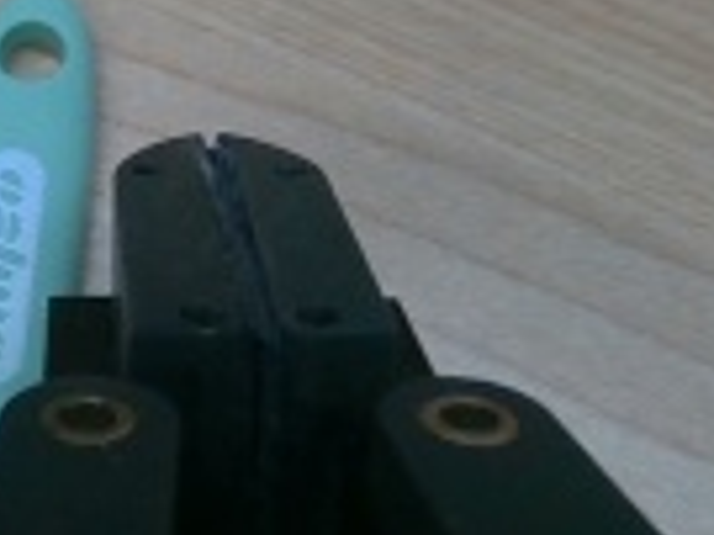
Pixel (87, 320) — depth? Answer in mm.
88 millimetres.
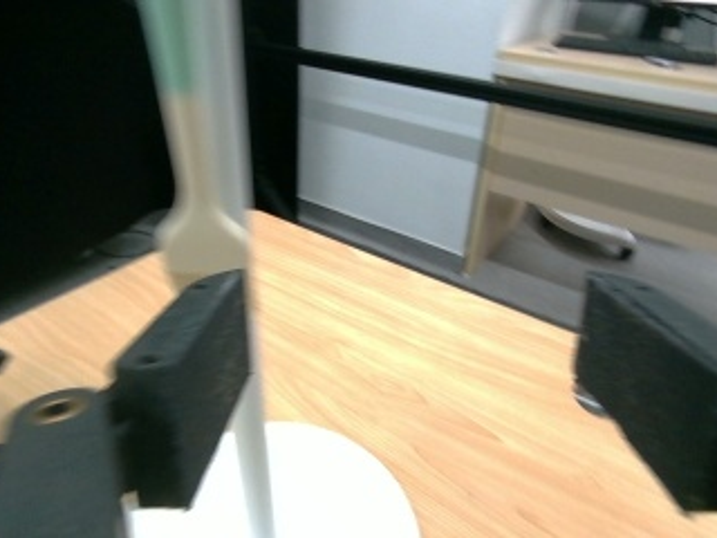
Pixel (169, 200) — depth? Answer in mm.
1899 millimetres.
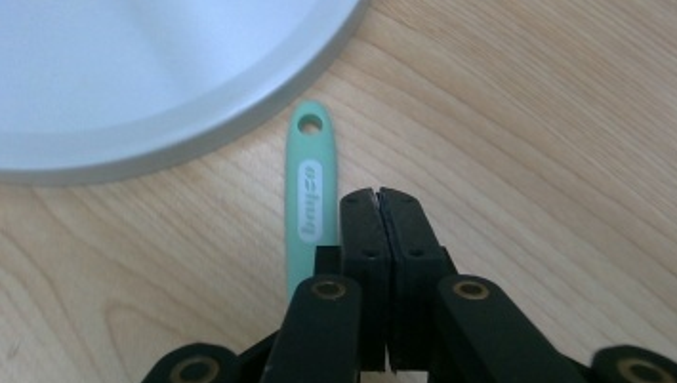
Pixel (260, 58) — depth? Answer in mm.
131 millimetres.
